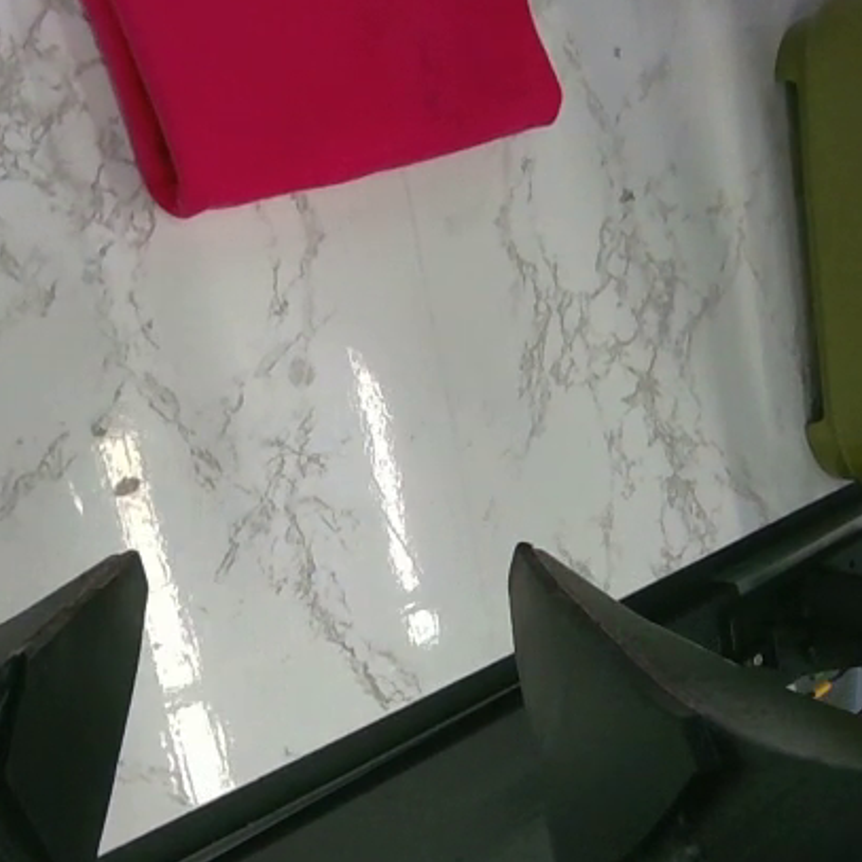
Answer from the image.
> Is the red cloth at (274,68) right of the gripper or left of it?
left
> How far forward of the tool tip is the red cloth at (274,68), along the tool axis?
25.0 centimeters
